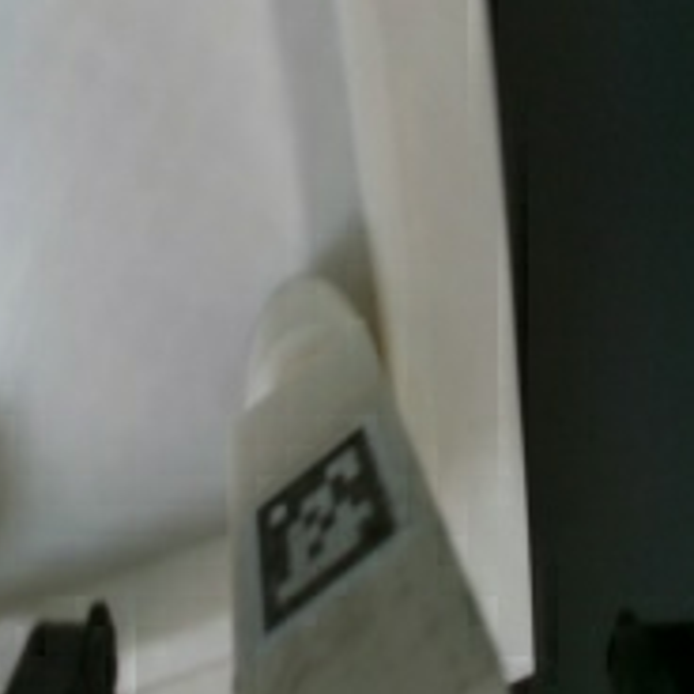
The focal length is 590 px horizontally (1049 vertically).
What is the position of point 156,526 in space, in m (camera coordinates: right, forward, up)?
(-0.052, 0.159, -0.027)

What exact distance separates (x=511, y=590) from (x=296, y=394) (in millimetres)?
63

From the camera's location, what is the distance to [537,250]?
160mm

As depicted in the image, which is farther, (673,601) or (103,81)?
(673,601)

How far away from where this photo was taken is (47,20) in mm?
136

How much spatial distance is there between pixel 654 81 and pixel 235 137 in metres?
0.11

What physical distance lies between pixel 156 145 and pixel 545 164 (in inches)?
3.87

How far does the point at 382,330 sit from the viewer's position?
0.14 metres

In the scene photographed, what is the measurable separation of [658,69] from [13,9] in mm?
157

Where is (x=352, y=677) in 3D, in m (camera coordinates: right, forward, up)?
(0.001, 0.074, -0.023)

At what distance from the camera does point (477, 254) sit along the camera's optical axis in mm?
130

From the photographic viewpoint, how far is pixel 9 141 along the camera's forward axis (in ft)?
0.46

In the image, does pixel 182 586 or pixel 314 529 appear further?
pixel 182 586

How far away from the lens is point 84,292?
0.484 feet

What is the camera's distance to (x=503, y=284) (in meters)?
0.13

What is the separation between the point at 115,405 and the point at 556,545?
4.94 inches

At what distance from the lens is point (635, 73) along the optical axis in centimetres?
15.5

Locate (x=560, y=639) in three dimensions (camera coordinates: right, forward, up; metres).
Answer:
(0.064, 0.182, -0.049)

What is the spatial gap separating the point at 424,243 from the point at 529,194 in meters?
0.04

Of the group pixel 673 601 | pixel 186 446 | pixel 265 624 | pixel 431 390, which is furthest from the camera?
pixel 673 601

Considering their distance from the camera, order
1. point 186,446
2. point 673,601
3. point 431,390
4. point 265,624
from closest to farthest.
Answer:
1. point 265,624
2. point 431,390
3. point 186,446
4. point 673,601

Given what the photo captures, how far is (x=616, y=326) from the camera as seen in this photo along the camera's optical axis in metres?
0.17
